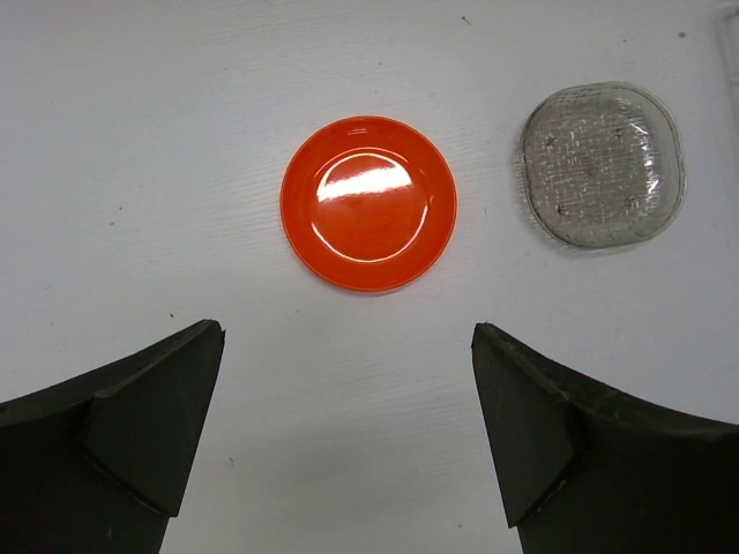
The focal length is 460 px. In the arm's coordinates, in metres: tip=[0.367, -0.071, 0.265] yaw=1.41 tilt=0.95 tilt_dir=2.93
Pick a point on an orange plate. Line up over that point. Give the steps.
Orange plate: at (367, 199)
Where the gripper would land: (337, 318)
Gap right in the picture: about 0.027 m
Gap up in the picture: about 0.105 m
Picture right, in the arm's axes = (cos(yaw), sin(yaw)) = (cos(1.41), sin(1.41)) = (0.160, 0.987)
Picture up, in the arm's axes = (-sin(yaw), cos(yaw)) = (-0.987, 0.160)
Move = gap right * picture right + gap up * picture up = 0.027 * (0.160, 0.987) + 0.105 * (-0.987, 0.160) = (-0.099, 0.043) m
New position = tip + move = (0.367, -0.071) + (-0.099, 0.043) = (0.268, -0.028) m
Length of the move = sqrt((-0.099)^2 + 0.043^2) = 0.108 m
Lined up to begin with (within 0.02 m)? 0.108 >= 0.02, so no
